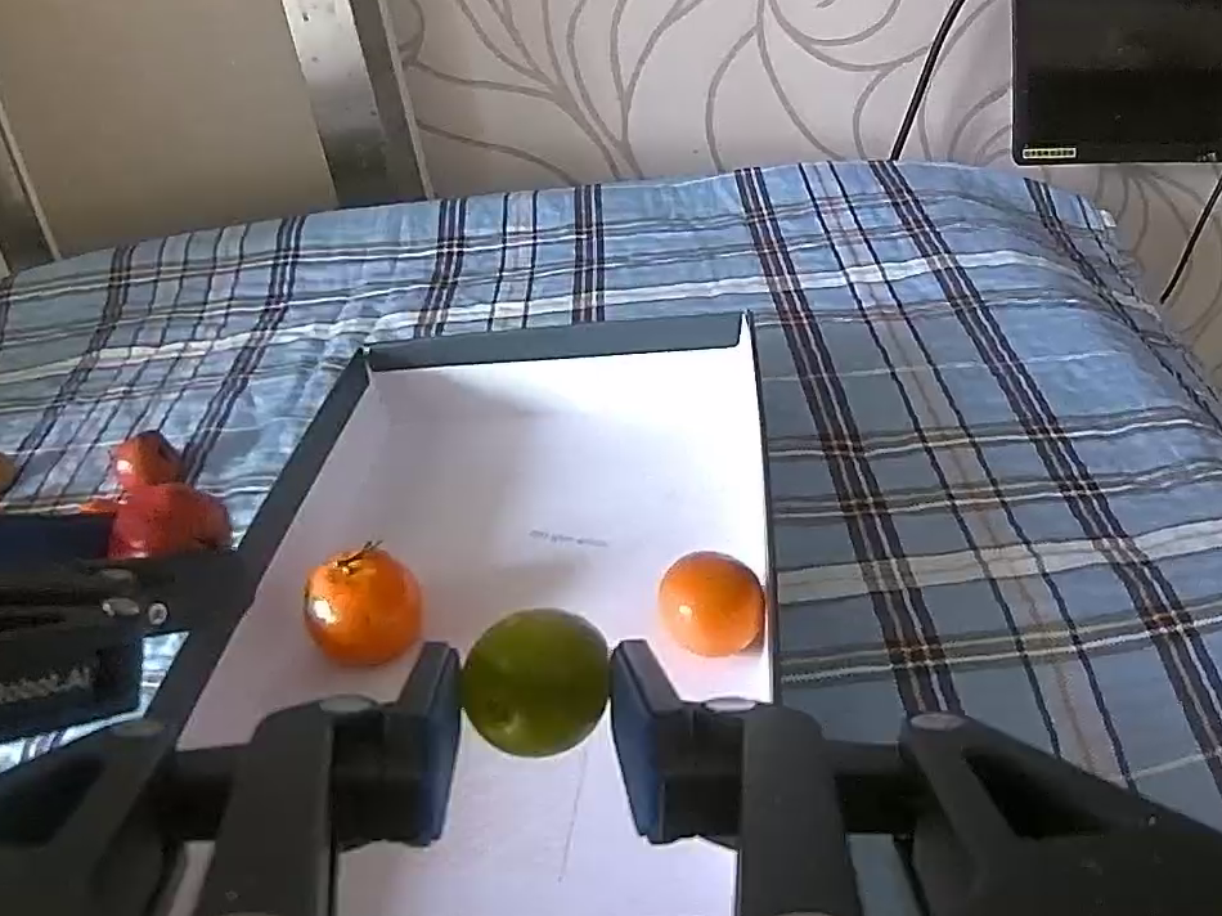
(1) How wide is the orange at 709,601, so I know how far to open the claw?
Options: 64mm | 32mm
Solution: 32mm
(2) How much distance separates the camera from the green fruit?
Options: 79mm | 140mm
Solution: 140mm
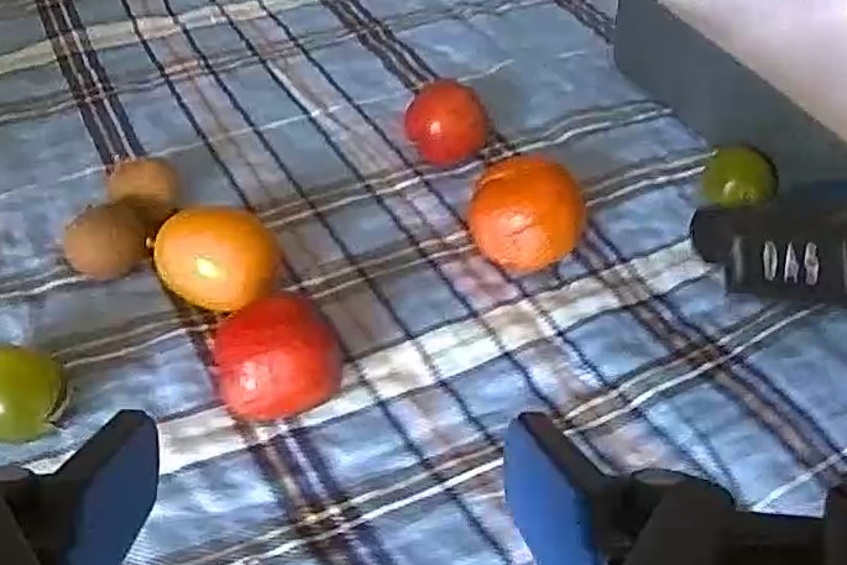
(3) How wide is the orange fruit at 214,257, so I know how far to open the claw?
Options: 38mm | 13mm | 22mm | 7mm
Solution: 38mm
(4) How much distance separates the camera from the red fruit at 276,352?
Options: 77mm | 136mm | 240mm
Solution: 240mm
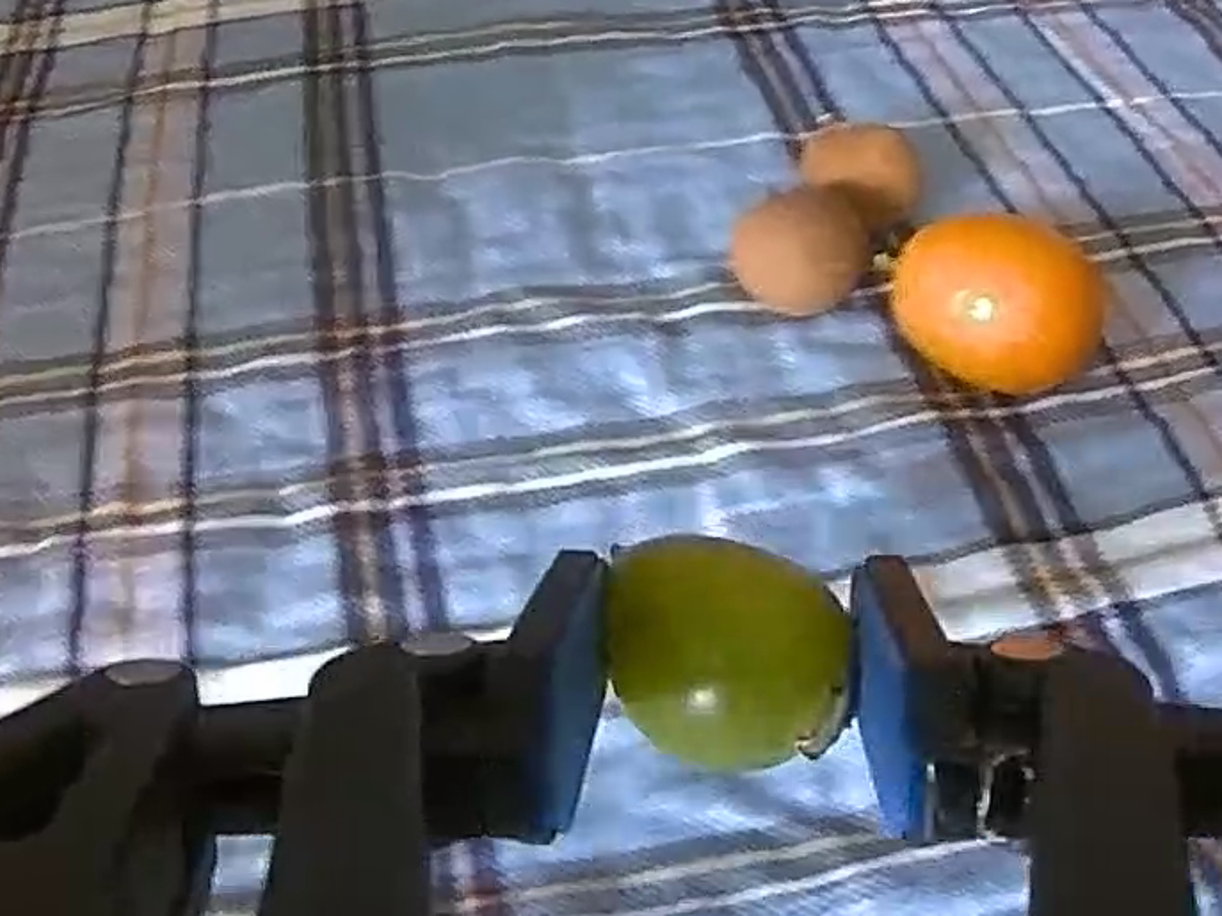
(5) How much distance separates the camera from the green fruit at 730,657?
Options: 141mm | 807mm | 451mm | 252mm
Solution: 141mm
